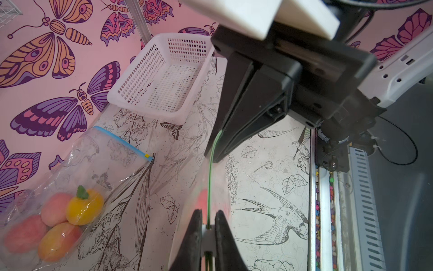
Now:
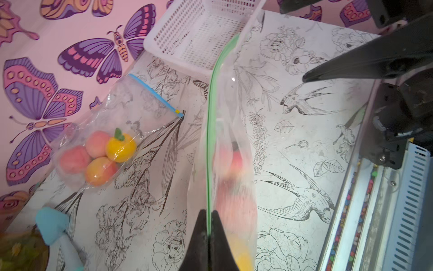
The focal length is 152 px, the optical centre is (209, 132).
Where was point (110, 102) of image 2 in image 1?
[72, 159]
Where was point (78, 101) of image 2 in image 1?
[34, 164]
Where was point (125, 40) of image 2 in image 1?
[89, 95]
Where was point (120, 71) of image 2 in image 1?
[84, 125]
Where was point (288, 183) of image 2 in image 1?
[263, 206]
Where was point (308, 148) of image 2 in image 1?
[273, 167]
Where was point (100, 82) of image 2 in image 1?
[62, 139]
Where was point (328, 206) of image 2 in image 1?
[302, 221]
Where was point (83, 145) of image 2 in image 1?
[38, 213]
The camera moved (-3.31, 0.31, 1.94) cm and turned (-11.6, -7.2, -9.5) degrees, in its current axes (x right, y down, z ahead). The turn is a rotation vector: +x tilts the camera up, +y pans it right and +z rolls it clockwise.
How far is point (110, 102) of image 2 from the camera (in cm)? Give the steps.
Same point in image 1: (72, 159)
Lens distortion: small
With the camera's turn undone = (72, 159) rotated by (11.6, 7.2, 9.5) degrees = (103, 108)
Shift in x = 103 - 110 = -7 px, too small to triangulate
Depth ≈ 51.8 cm
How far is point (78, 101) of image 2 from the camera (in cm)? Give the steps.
Same point in image 1: (34, 164)
Lens distortion: small
With the camera's turn undone = (34, 164) rotated by (11.6, 7.2, 9.5) degrees = (73, 107)
Shift in y = 107 - 101 = 6 px, too small to triangulate
Depth ≈ 48.4 cm
